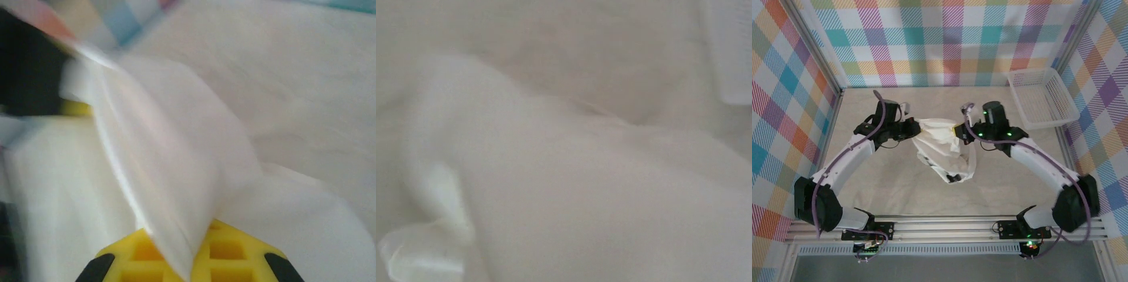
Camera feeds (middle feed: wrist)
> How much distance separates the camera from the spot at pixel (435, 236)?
24.7cm or so.
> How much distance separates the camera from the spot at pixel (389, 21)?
25.6cm or so.
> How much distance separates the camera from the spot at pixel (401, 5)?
26.3cm or so.
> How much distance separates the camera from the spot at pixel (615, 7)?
41.5cm or so.
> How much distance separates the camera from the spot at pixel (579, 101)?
35.6cm or so.
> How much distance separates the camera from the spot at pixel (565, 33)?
35.8cm or so.
